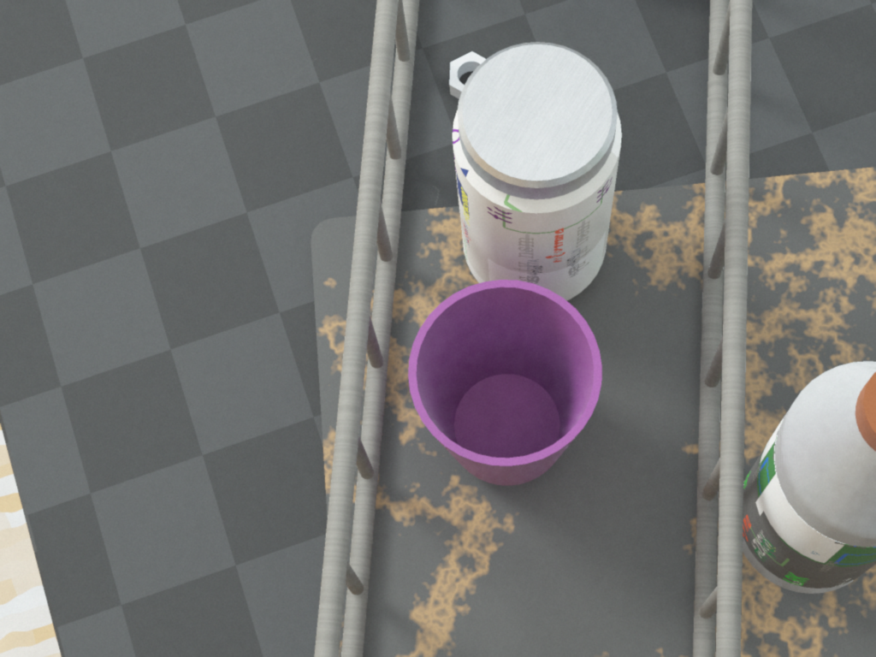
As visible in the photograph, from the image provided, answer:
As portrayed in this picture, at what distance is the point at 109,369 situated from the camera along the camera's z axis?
701mm

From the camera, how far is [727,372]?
591 mm

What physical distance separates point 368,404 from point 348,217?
0.296 ft

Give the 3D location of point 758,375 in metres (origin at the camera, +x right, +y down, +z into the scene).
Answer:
(0.137, 0.020, 0.683)

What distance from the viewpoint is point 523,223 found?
0.597m

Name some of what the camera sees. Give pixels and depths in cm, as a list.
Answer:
- cup (505, 378): 68.4 cm

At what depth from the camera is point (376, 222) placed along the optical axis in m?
0.618

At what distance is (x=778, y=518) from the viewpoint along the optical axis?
57.7 centimetres

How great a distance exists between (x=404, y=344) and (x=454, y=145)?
0.420 feet

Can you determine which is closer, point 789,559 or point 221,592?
point 789,559

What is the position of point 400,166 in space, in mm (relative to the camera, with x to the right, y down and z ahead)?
(-17, -72, 711)

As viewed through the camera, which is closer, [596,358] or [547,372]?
[596,358]

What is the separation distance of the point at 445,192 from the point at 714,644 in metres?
0.230

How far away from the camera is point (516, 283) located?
23.98 inches

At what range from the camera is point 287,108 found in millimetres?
735

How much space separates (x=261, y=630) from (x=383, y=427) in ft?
0.326

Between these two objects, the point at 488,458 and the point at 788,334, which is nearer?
the point at 488,458

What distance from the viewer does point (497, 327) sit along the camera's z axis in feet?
2.104
